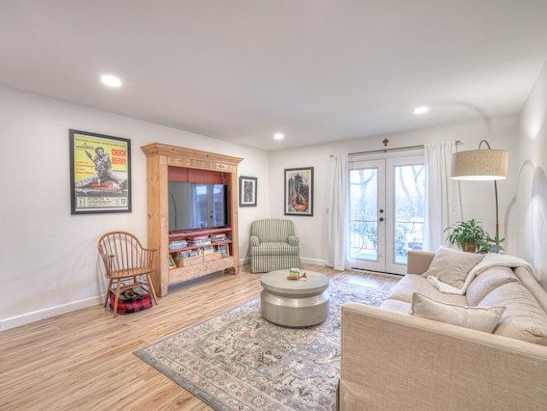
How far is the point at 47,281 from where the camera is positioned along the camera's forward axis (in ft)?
9.63

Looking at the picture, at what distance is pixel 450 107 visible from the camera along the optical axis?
3.37m

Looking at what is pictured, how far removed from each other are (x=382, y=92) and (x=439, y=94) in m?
0.67

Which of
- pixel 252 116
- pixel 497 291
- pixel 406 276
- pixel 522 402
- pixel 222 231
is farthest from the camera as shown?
pixel 222 231

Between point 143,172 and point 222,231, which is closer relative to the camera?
point 143,172

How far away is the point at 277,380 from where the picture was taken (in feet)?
6.28

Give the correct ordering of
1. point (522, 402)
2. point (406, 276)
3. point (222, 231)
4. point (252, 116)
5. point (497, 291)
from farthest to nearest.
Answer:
1. point (222, 231)
2. point (252, 116)
3. point (406, 276)
4. point (497, 291)
5. point (522, 402)

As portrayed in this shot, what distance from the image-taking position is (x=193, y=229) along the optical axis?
14.0 feet

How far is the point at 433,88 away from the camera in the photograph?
2.79 meters

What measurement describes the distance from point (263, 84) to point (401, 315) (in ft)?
7.72

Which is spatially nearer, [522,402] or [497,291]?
[522,402]

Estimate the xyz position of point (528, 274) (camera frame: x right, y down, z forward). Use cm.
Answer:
(199, 54, 207)

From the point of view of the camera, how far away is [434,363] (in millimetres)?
1184

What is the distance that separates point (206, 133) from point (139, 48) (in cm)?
252

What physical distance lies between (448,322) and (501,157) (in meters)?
1.80

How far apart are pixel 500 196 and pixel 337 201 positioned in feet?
7.79

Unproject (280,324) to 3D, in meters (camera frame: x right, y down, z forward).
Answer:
(0.07, 1.24, 2.74)

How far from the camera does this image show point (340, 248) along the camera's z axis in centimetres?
501

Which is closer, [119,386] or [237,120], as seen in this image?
[119,386]

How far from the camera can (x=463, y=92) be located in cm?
291

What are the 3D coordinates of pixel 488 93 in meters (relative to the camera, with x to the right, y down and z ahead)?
(2.40, -1.25, 2.94)

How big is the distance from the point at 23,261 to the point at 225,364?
8.13ft

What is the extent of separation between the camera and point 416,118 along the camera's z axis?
12.3 feet
